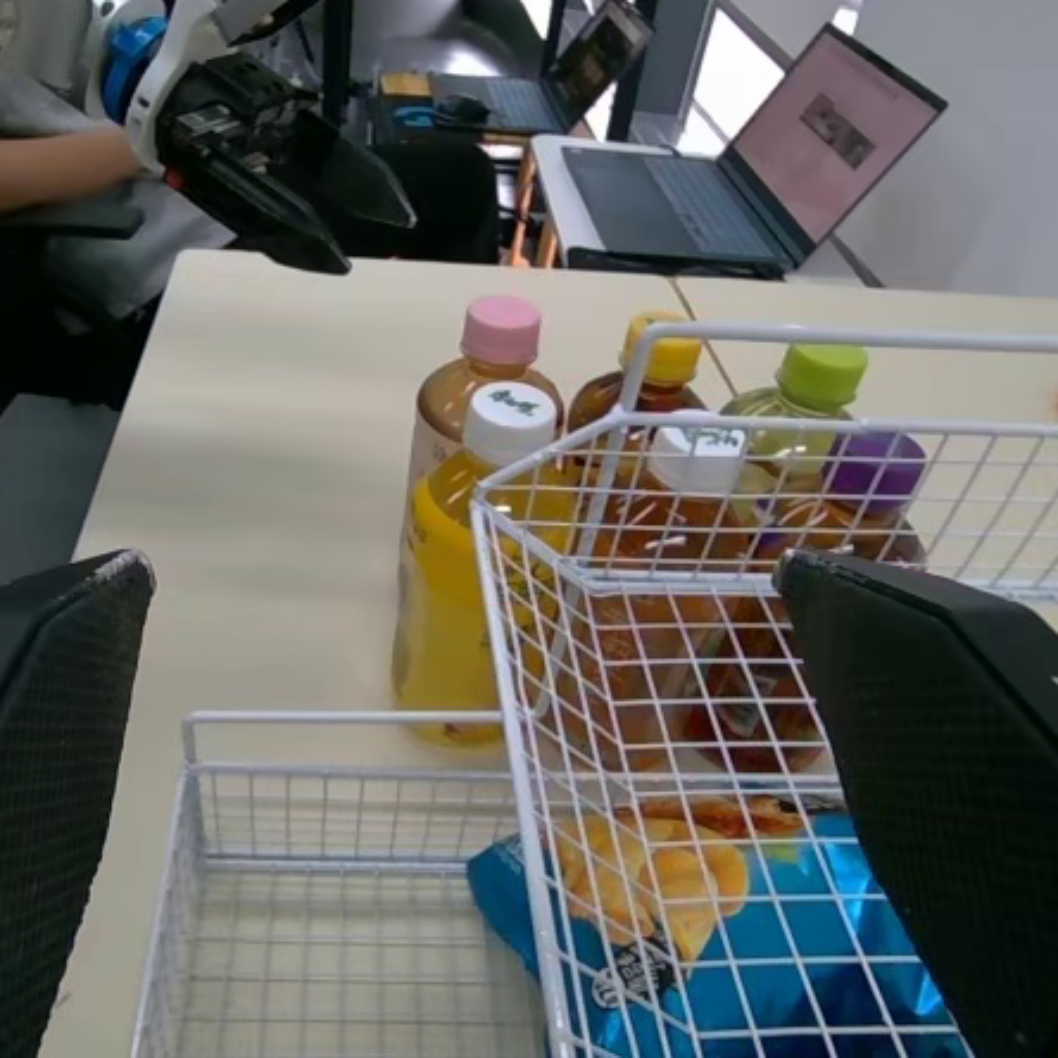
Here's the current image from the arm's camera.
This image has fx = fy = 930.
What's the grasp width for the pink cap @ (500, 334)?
approximately 2.5 cm
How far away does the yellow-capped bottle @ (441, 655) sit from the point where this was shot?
approximately 34.4 cm
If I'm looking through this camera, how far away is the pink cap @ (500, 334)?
approximately 31.7 cm
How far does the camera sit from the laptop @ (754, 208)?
approximately 113.4 cm
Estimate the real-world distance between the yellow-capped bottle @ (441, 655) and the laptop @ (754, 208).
approximately 98.2 cm
